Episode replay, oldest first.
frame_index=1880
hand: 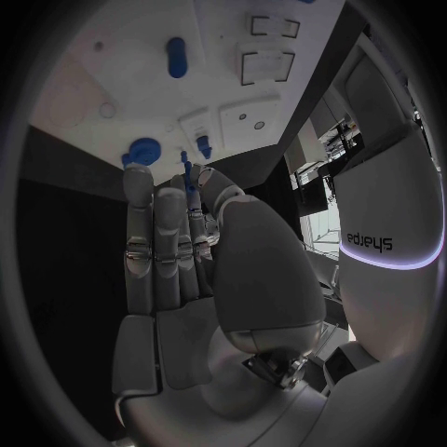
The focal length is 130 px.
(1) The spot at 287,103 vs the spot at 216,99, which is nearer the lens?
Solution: The spot at 216,99 is closer to the camera.
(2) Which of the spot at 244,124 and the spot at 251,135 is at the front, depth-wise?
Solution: The spot at 244,124 is closer.
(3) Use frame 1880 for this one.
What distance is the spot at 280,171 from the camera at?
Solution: Depth: 53.1 in.
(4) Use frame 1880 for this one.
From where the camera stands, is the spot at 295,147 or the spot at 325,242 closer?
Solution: The spot at 295,147 is closer to the camera.
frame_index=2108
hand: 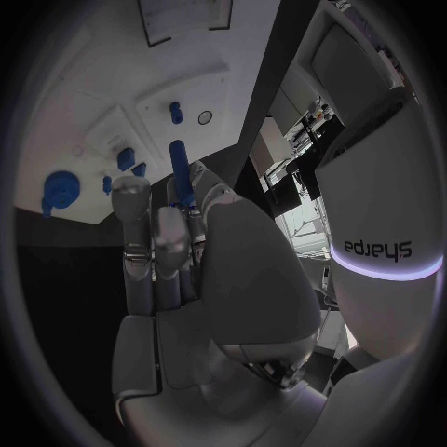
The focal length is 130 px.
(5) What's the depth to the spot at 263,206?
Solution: Its depth is about 54.7 in.
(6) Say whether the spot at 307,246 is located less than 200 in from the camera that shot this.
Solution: yep
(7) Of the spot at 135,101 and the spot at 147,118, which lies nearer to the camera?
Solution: The spot at 135,101 is nearer the lens.
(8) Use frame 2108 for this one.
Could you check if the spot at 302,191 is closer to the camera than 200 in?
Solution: yep
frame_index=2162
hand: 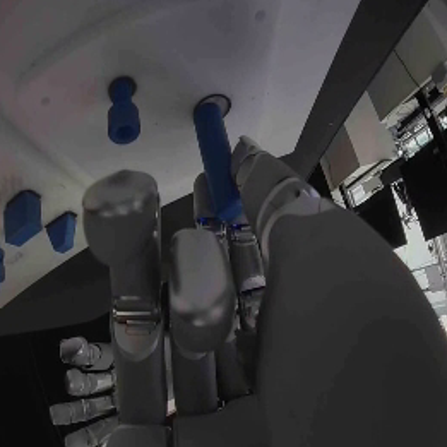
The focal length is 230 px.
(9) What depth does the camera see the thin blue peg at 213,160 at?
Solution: About 4.5 in from the camera.
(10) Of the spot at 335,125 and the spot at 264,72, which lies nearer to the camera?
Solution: The spot at 264,72, I think.
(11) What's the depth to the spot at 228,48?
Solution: Looks like 3.8 in.
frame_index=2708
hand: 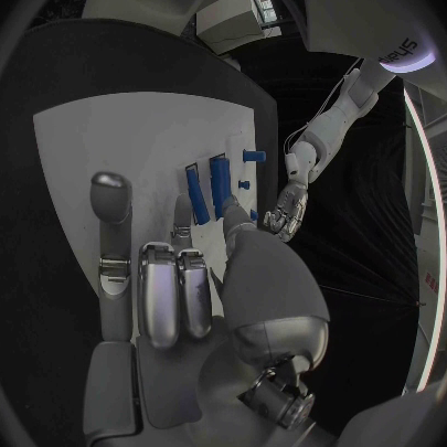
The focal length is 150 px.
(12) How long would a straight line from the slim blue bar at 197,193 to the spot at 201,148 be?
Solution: Straight line: 2.2 in.
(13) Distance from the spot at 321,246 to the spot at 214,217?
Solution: roughly 31.7 in
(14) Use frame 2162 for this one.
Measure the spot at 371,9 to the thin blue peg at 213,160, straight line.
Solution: Best guess: 4.5 in.
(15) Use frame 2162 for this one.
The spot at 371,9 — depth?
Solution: 3.7 in, roughly.
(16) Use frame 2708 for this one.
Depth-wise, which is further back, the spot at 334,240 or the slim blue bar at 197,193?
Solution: The spot at 334,240 is the more distant one.
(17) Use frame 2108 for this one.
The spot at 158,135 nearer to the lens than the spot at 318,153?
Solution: yep
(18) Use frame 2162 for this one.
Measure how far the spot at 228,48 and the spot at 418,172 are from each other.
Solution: That's roughly 46.4 in.
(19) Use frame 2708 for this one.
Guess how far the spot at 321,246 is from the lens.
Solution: Somewhere near 29.4 in.
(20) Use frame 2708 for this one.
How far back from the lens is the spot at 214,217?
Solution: 7.6 in from the camera.
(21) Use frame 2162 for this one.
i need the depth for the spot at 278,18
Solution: Close to 3.5 in.
